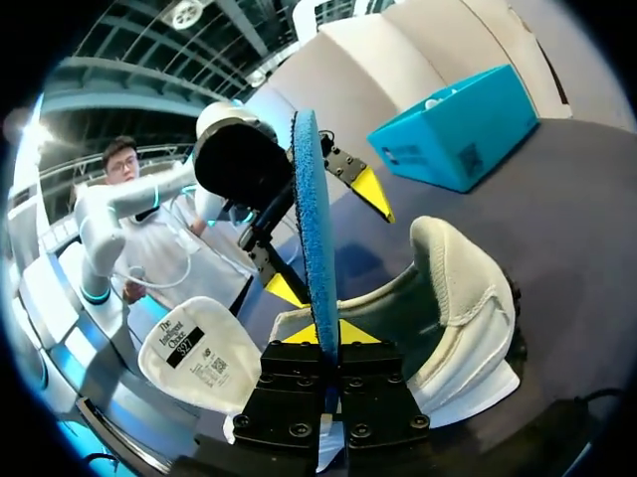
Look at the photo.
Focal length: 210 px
The estimated depth of pixel (338,270) from the camera is 38 centimetres.
From the camera's viewpoint, the closer of pixel (263,252) and pixel (310,73) is pixel (263,252).
From where the picture was taken, pixel (278,297) is about 48 centimetres away.
The camera is separated from pixel (483,365) by 7 centimetres.
From where the picture was taken, pixel (277,78) is about 137 centimetres away.
A straight line from pixel (278,297) to pixel (263,252) would be 33 centimetres long.
